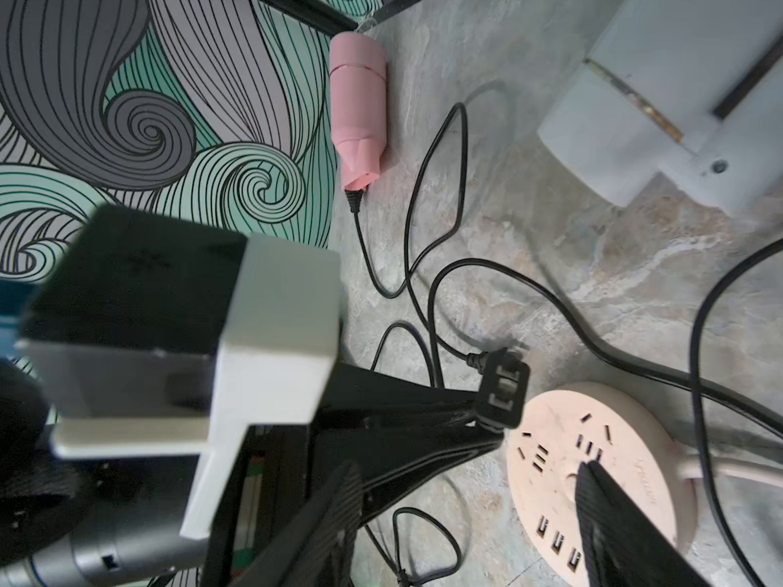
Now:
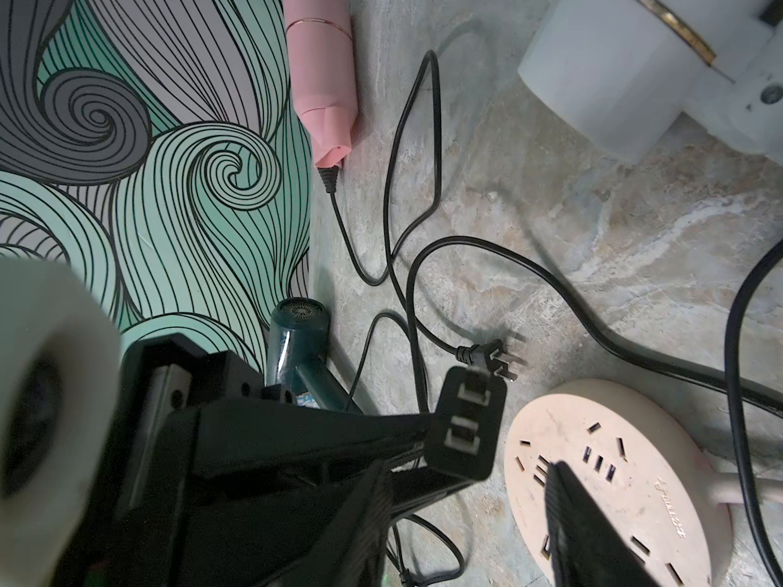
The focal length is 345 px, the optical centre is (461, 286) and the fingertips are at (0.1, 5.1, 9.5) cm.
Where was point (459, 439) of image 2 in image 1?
[499, 401]
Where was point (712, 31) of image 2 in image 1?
[680, 119]
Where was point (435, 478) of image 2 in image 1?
[473, 435]
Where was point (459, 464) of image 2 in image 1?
[499, 415]
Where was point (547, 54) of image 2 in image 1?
[561, 125]
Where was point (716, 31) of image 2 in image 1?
[683, 120]
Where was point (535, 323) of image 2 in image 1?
[538, 334]
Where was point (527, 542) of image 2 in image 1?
[526, 526]
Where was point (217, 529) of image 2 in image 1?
[334, 445]
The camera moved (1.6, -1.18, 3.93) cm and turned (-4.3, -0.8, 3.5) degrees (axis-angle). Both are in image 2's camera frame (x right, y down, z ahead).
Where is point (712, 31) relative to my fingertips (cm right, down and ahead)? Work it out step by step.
Match in image 1: (680, 119)
Lens distortion: small
With the camera's turn undone = (680, 119) rotated by (4.3, 0.8, -3.5) degrees = (684, 70)
Disparity in y = 70 - 31 = 39 px
Pixels from centre = 70 - 286 = -216 px
Depth = (focal length · move down - pixels from centre · move ahead) / disparity = (345 · (-1.18) - (-216) · 3.93) / 39 = (-407.1 - (-848.88)) / 39 = 441.78 / 39 = 11.3 cm
Right of the camera ≈ 8.3 cm
Down from the camera ≈ -7.8 cm
From the fingertips = (right, down, depth) - fingertips = (8.3, -7.8, 11.3) - (0.1, 5.1, 9.5) = (8.2, -12.9, 1.8) cm
Between the fingers? no
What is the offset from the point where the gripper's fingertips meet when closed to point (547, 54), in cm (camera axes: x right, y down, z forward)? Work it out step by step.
Match in image 1: (561, 125)
Lens distortion: small
With the camera's turn undone = (561, 125) rotated by (4.3, 0.8, -3.5) degrees = (559, 85)
Disparity in y = 85 - 54 = 31 px
Pixels from centre = 85 - 286 = -201 px
Depth = (focal length · move down - pixels from centre · move ahead) / disparity = (345 · (-1.18) - (-201) · 3.93) / 31 = (-407.1 - (-789.93)) / 31 = 382.83 / 31 = 12.3 cm
Right of the camera ≈ 3.1 cm
Down from the camera ≈ -7.7 cm
From the fingertips = (right, down, depth) - fingertips = (3.1, -7.7, 12.3) - (0.1, 5.1, 9.5) = (3.0, -12.8, 2.8) cm
Between the fingers? no
